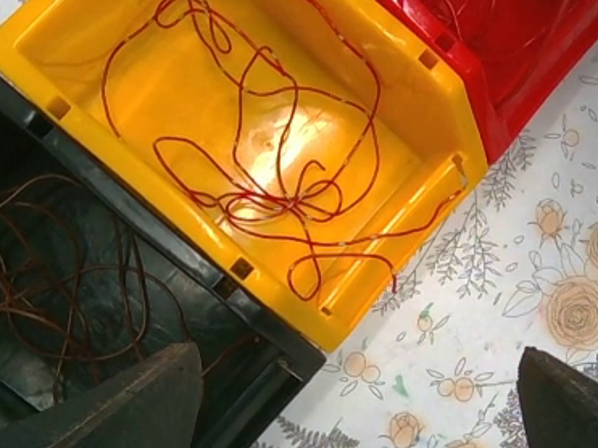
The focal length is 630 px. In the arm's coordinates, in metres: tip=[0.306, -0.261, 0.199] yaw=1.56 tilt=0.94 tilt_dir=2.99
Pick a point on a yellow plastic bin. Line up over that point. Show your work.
Yellow plastic bin: at (55, 15)
Spot straight below the gripper: (306, 340)
Offset right in the image ≈ -0.097 m
Offset up in the image ≈ 0.121 m
Image right, in the arm's axes = (cos(yaw), sin(yaw)) = (cos(1.56), sin(1.56)) = (0.011, 1.000)
Image up, in the arm's axes = (-sin(yaw), cos(yaw)) = (-1.000, 0.011)
Move = offset right * image right + offset up * image up = -0.097 * (0.011, 1.000) + 0.121 * (-1.000, 0.011) = (-0.122, -0.096) m
New position = tip + move = (0.306, -0.261) + (-0.122, -0.096) = (0.184, -0.357) m
Length of the move = sqrt((-0.122)^2 + (-0.096)^2) = 0.155 m
Lined up already (within 0.02 m)? 0.155 >= 0.02, so no
